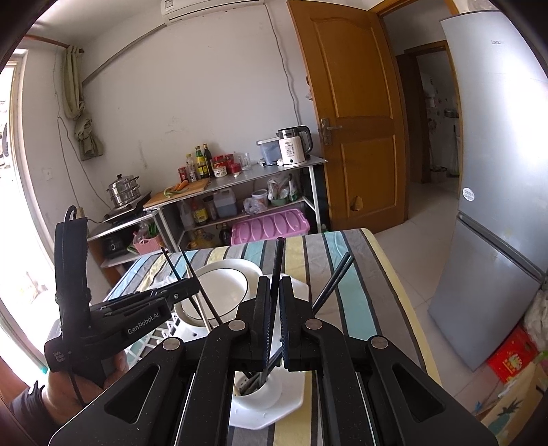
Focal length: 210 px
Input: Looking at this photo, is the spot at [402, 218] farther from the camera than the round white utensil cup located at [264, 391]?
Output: yep
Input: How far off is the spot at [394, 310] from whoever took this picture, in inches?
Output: 11.4 in
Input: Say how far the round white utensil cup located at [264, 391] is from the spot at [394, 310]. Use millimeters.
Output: 243 mm
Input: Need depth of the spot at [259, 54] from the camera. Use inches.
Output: 48.5 in
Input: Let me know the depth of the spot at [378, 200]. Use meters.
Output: 1.556 m
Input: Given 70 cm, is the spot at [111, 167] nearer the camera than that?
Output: nope
